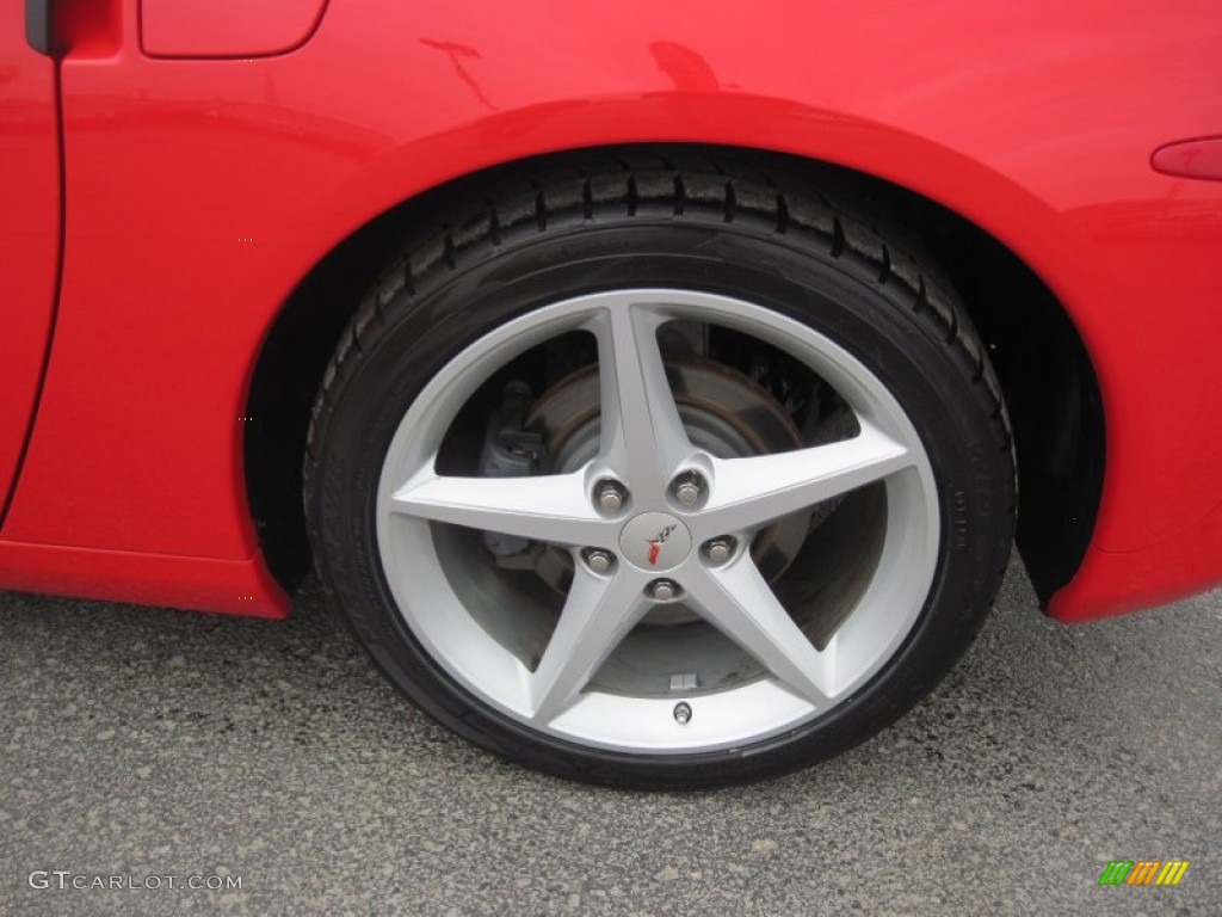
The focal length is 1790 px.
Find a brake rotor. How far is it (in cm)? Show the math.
Location: (707, 424)
Edge pixels: (525, 424), (800, 447)
Apparent span = sqrt((800 - 525)^2 + (447 - 424)^2) = 276 px
Actual span ≈ 28.1 cm
Distance = focal length * actual span / apparent span = 1790 * 28.1 / 276 = 182.2 cm
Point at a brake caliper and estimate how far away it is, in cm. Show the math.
Location: (511, 462)
Edge pixels: (508, 565), (516, 379)
Apparent span = sqrt((516 - 508)^2 + (565 - 379)^2) = 186 px
Actual span ≈ 19.2 cm
Distance = focal length * actual span / apparent span = 1790 * 19.2 / 186 = 184.8 cm
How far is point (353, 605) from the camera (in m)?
1.797
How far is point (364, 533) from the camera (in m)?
1.744
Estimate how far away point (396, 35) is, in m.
1.532
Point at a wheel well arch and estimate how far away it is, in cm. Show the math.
Location: (946, 235)
Edge pixels: (267, 333), (1086, 357)
Apparent span = sqrt((1086 - 267)^2 + (357 - 333)^2) = 819 px
Actual span ≈ 81.4 cm
Distance = focal length * actual span / apparent span = 1790 * 81.4 / 819 = 177.9 cm
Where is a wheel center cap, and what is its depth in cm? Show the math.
Location: (655, 542)
Edge pixels: (619, 540), (691, 543)
Apparent span = sqrt((691 - 619)^2 + (543 - 540)^2) = 72 px
Actual span ≈ 6.9 cm
Distance = focal length * actual span / apparent span = 1790 * 6.9 / 72 = 171.5 cm
